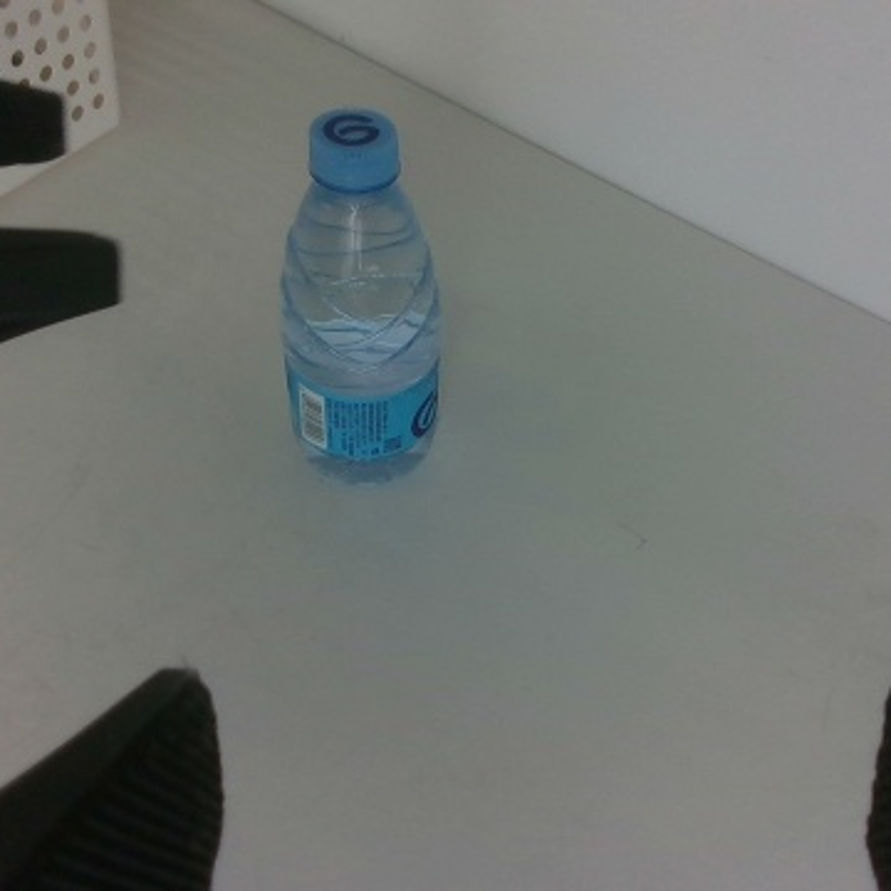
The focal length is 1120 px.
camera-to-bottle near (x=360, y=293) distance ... 16 in
